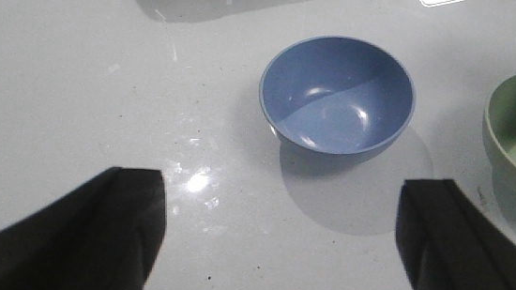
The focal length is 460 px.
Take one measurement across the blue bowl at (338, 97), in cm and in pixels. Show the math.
True size: about 13.1 cm
Opposite edges: (260, 95), (414, 95)
Apparent size = 414 - 260 = 154 px
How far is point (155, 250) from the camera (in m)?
0.11
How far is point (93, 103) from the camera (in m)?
0.46
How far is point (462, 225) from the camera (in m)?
0.09
